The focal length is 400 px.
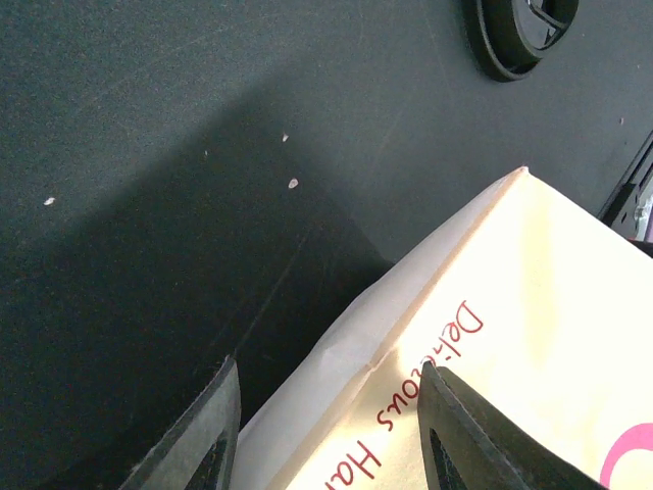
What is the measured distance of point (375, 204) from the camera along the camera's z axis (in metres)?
0.19

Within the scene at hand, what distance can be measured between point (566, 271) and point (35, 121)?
148 millimetres

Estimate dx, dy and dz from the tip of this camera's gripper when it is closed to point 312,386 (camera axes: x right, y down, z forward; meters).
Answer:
(-0.005, 0.003, 0.008)

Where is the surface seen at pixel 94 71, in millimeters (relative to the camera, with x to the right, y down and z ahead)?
(-64, -48, 109)

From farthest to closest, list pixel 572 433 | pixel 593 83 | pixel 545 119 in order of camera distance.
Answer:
1. pixel 593 83
2. pixel 545 119
3. pixel 572 433

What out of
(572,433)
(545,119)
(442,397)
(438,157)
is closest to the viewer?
(442,397)

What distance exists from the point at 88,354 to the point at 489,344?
116mm

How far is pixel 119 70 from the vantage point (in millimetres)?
112

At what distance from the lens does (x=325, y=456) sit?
8.7cm

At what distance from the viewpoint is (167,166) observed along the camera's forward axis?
0.13m

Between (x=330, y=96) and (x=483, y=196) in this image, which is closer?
(x=483, y=196)

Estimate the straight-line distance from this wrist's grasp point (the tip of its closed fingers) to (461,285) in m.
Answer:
0.04

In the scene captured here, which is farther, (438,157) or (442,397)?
(438,157)

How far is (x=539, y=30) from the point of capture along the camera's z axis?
0.21 m

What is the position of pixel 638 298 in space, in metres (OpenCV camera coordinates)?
(0.089, 0.015, 0.114)

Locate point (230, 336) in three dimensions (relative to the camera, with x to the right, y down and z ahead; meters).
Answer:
(-0.037, 0.034, 0.151)

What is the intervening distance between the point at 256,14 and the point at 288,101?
0.03m

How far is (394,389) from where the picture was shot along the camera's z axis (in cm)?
9.4

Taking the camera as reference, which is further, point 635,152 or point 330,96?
point 635,152

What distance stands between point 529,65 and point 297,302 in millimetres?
193

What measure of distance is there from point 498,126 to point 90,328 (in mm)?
236

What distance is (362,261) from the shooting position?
190mm

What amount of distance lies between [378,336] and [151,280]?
7.6 cm

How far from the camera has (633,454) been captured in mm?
108

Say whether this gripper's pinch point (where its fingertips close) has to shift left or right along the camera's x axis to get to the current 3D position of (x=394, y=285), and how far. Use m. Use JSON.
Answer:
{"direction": "right", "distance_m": 0.018}

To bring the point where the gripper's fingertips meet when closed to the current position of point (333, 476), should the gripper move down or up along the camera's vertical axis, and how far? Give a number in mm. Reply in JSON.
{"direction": "down", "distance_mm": 17}

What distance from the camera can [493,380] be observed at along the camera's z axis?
102 millimetres
